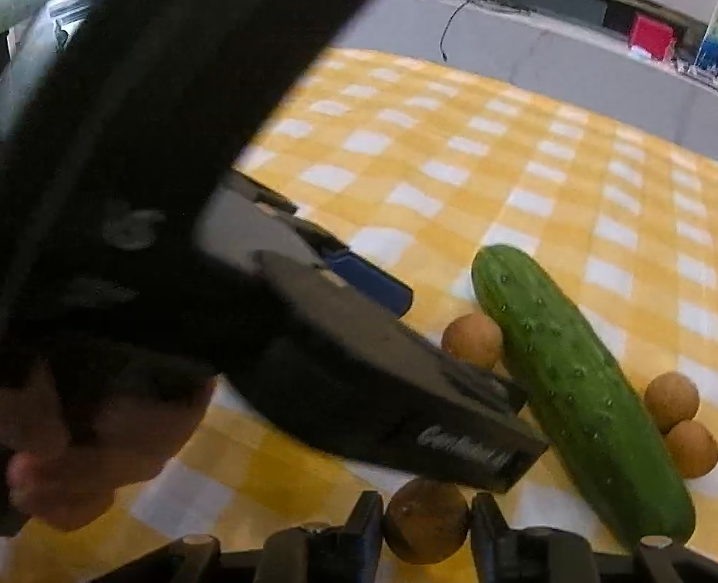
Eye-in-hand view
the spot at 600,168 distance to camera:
40.2 cm
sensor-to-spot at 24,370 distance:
7.9 cm
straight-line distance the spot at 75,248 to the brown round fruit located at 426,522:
9.2 cm
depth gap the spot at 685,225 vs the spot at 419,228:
5.2 cm
